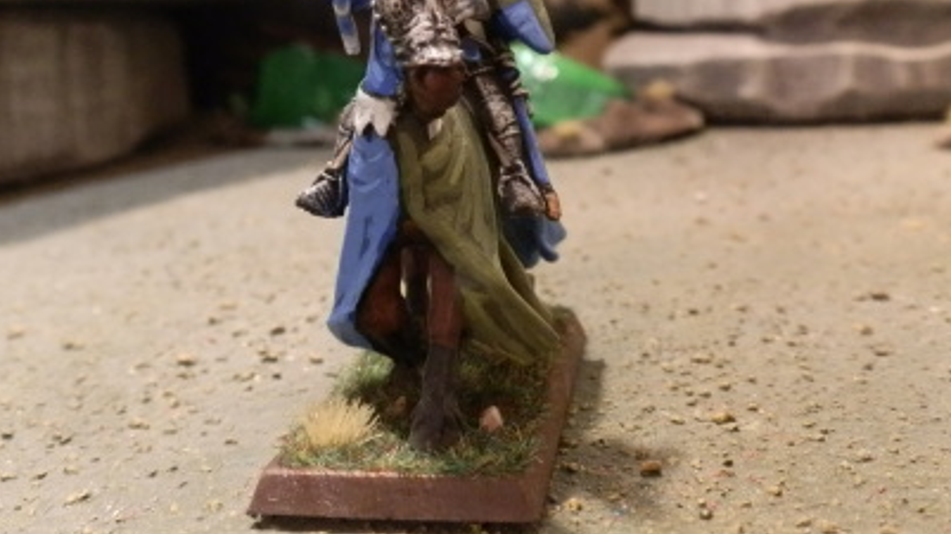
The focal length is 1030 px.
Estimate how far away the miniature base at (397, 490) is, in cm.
10.9
